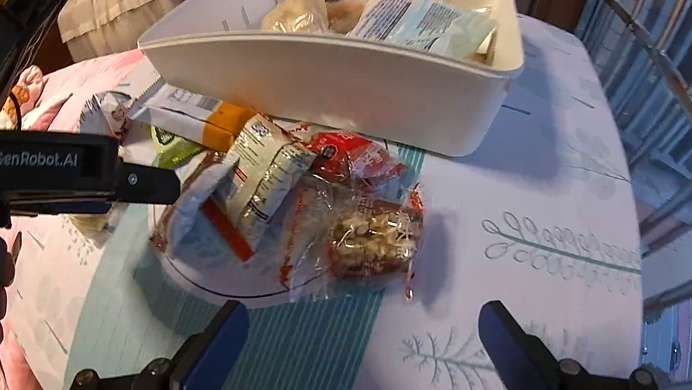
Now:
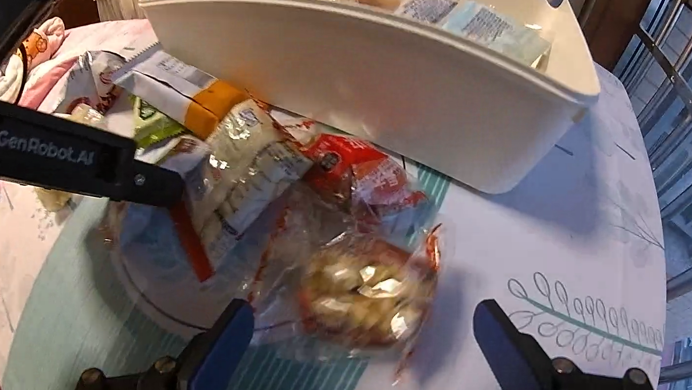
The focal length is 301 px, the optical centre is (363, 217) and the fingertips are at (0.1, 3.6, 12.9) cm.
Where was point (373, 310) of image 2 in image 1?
[382, 243]
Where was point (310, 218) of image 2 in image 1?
[322, 195]
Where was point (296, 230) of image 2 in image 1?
[313, 205]
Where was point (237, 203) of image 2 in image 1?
[265, 195]
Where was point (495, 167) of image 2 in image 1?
[456, 138]
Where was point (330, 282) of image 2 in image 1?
[349, 230]
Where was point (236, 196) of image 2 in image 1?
[263, 190]
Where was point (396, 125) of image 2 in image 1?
[374, 118]
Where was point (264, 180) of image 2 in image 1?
[283, 173]
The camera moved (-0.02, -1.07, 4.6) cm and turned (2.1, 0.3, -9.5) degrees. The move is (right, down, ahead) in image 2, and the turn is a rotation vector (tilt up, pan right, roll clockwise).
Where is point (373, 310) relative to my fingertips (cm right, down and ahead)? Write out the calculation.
Match in image 1: (382, 243)
Lens distortion: small
Without the rotation = (382, 243) rotated by (-2.1, -0.3, 9.5) degrees = (375, 257)
Parallax in y = 257 − 310 = -53 px
Pixels from centre = 257 − 217 = 40 px
Depth = (focal length × move down − pixels from centre × move ahead) ÷ parallax = (301 × (-1.07) − 40 × 4.6) ÷ (-53) = (-322.07 − 184) ÷ (-53) = -506.07 ÷ (-53) = 9.5 cm
Right of the camera = (x − centre x) × depth ÷ focal length = (373 − 363) × 9.5 ÷ 301 = 0.3 cm
Down from the camera = (y − centre y) × depth ÷ focal length = (310 − 217) × 9.5 ÷ 301 = 2.9 cm
Offset = (right, down, depth) − fingertips = (0.3, 2.9, 9.5) − (0.1, 3.6, 12.9) = (0.2, -0.7, -3.4) cm
Between the fingers? maybe
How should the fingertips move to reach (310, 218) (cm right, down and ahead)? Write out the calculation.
Match in image 1: (322, 195)
Lens distortion: small
Without the rotation = (322, 195) rotated by (-2.1, -0.3, 9.5) degrees = (324, 199)
Parallax in y = 199 − 218 = -19 px
Pixels from centre = 199 − 217 = -18 px
Depth = (focal length × move down − pixels from centre × move ahead) ÷ parallax = (301 × (-1.07) − (-18) × 4.6) ÷ (-19) = (-322.07 − (-82.8)) ÷ (-19) = -239.27 ÷ (-19) = 12.6 cm
Right of the camera = (x − centre x) × depth ÷ focal length = (310 − 363) × 12.6 ÷ 301 = -2.2 cm
Down from the camera = (y − centre y) × depth ÷ focal length = (218 − 217) × 12.6 ÷ 301 = 0.0 cm
Offset = (right, down, depth) − fingertips = (-2.2, 0.0, 12.6) − (0.1, 3.6, 12.9) = (-2.3, -3.6, -0.3) cm
Between the fingers? no
